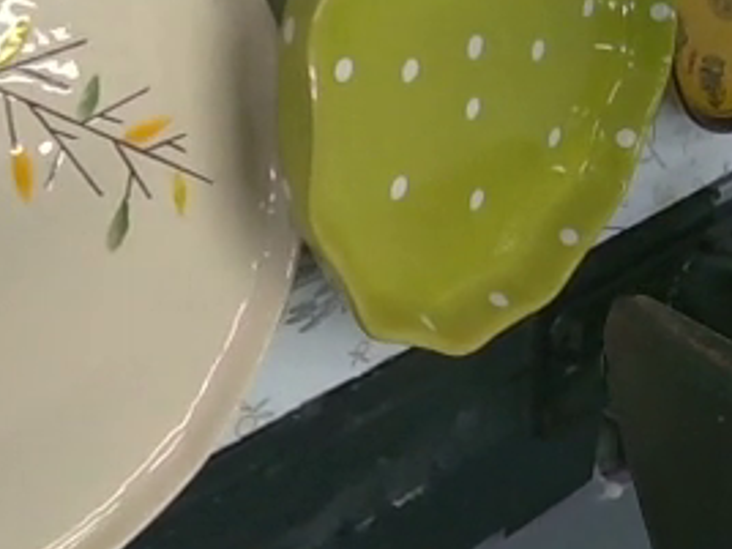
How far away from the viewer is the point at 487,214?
1.215 feet

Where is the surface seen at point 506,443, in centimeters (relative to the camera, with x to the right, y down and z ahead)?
(6.0, 7.2, 47.2)

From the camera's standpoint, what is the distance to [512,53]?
1.148 ft

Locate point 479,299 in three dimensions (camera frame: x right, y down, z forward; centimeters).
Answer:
(3.8, 0.8, 37.3)

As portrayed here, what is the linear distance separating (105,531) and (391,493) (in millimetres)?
147

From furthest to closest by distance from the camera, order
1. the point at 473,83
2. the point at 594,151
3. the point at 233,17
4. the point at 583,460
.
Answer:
the point at 583,460 > the point at 594,151 > the point at 473,83 > the point at 233,17

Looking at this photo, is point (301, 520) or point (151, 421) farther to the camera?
point (301, 520)

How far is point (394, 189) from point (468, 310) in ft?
0.201

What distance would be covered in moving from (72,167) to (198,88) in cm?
4.1

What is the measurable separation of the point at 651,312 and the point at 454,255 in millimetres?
224

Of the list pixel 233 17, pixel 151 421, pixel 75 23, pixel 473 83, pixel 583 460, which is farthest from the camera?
pixel 583 460

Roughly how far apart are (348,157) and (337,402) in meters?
0.112

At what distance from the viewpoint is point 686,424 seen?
0.124m

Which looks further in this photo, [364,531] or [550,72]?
[364,531]

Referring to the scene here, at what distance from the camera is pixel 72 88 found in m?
0.254

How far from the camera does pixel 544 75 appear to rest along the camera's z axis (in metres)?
0.370

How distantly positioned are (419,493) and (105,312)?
7.59 inches

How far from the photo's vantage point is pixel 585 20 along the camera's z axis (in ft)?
1.244

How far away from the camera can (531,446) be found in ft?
1.602

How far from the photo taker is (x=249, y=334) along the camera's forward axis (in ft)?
1.061

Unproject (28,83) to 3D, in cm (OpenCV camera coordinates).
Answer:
(-7.9, -4.5, 24.6)

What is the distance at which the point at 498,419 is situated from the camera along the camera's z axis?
1.513 feet
